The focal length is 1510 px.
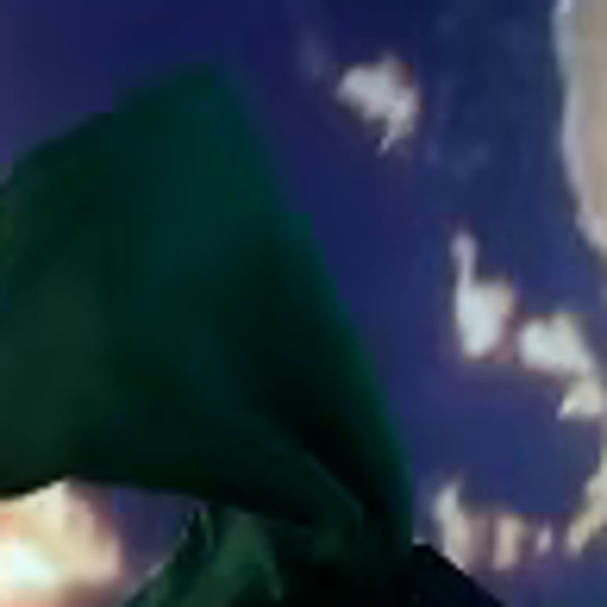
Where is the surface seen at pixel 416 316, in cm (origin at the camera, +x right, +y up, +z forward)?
(3.0, -0.3, 40.4)

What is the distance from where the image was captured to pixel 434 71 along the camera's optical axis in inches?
15.81

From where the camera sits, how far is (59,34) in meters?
0.320

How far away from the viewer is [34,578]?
325 millimetres

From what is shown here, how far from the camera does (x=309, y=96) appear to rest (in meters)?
0.371

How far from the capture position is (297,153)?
369 mm

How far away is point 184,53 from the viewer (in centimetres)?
34.4

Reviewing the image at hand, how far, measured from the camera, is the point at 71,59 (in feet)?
1.056

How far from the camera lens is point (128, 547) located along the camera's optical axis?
34.2cm

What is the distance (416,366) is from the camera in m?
0.407
